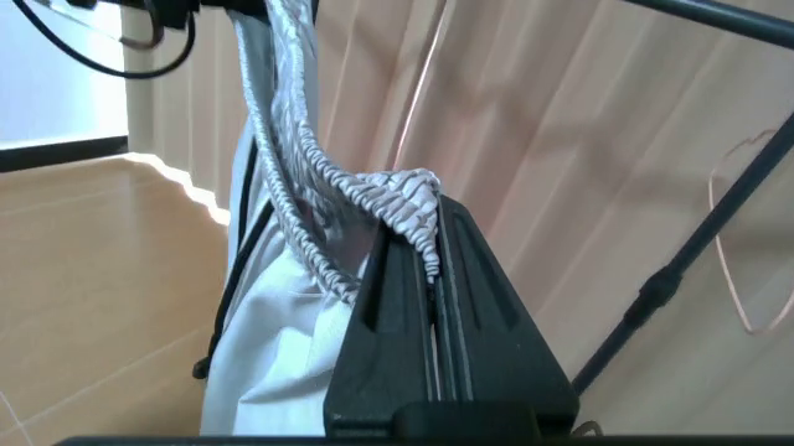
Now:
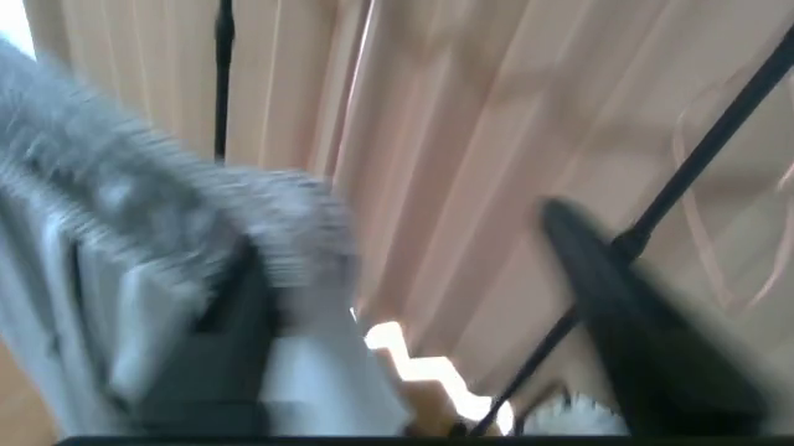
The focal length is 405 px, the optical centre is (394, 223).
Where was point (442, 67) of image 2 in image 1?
[488, 117]
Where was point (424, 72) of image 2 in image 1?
[471, 121]
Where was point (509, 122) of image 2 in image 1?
[548, 168]
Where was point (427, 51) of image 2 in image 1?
[475, 103]
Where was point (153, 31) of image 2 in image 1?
[233, 79]
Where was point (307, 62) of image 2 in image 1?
[365, 109]
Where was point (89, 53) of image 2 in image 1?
[176, 96]
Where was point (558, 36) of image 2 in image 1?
[597, 93]
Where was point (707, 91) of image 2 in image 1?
[741, 147]
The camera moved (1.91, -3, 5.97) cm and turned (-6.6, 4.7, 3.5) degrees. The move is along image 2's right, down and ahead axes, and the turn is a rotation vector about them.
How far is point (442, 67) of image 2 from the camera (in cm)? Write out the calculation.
Match in image 1: (488, 117)
Lens distortion: small
Corrected for the turn = (488, 117) rotated by (6.6, -4.7, -3.5) degrees = (448, 63)
Disparity in x = 448 - 442 = 6 px, too small to triangulate
Depth ≈ 71.5 cm
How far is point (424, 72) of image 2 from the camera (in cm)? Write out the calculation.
Match in image 1: (471, 121)
Lens distortion: small
Corrected for the turn = (471, 121) rotated by (6.6, -4.7, -3.5) degrees = (431, 68)
Disparity in x = 431 - 424 = 7 px, too small to triangulate
Depth ≈ 75.3 cm
